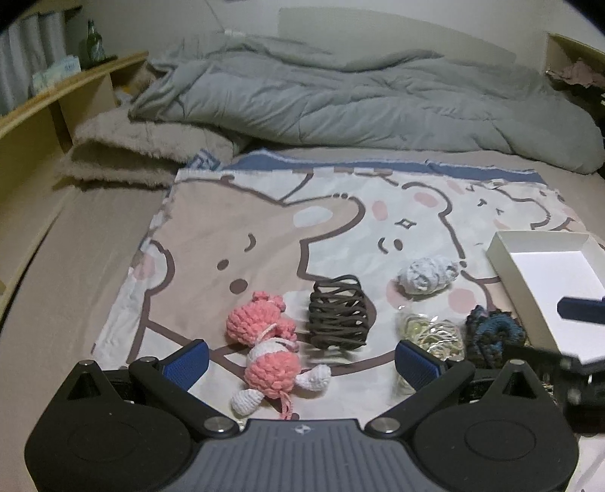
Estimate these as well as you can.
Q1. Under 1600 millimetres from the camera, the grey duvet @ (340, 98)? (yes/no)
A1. yes

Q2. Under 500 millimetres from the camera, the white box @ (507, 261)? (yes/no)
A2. yes

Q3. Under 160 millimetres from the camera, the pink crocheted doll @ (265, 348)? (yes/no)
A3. no

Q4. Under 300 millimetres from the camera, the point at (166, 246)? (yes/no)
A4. no

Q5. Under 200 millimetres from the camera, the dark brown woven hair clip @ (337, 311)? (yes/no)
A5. no

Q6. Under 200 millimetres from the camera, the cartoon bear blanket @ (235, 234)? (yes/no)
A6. no

